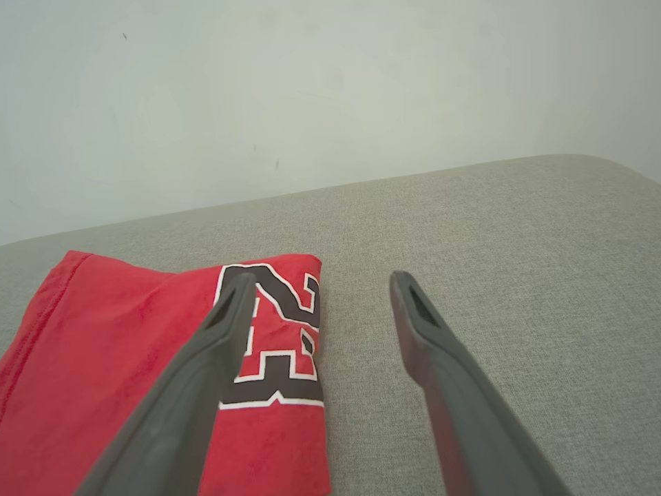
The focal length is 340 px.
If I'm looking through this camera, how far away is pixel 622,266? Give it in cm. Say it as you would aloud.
Twenty-five centimetres.
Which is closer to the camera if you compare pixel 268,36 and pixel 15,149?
Pixel 268,36.
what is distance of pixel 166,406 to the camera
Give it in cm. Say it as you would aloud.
Six centimetres.
